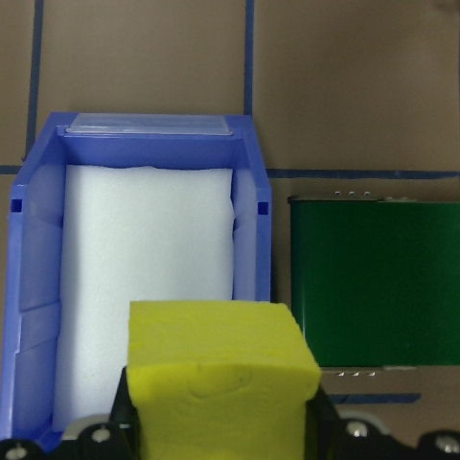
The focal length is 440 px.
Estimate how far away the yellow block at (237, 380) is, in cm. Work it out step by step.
True span ≈ 5.6 cm
Edge pixels: (127, 380), (319, 380)
Apparent span = 319 - 127 = 192 px
Depth = focal length × true span / apparent span = 440 × 5.6 / 192 = 12.8 cm
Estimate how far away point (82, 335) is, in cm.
43.2
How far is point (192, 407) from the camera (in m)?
0.129
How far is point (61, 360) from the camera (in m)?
0.429
